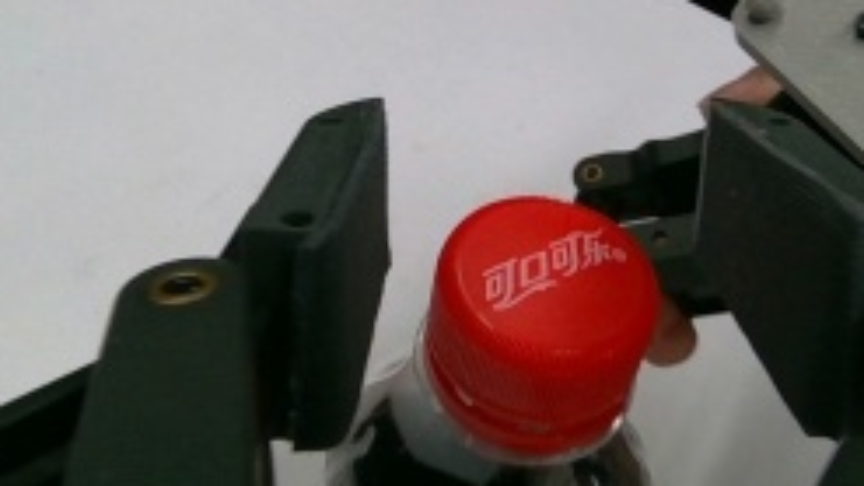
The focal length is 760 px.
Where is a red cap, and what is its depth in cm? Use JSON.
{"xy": [540, 316], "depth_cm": 9.1}
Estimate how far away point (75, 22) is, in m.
0.385
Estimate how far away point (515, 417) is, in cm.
9.2
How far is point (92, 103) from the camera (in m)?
0.352
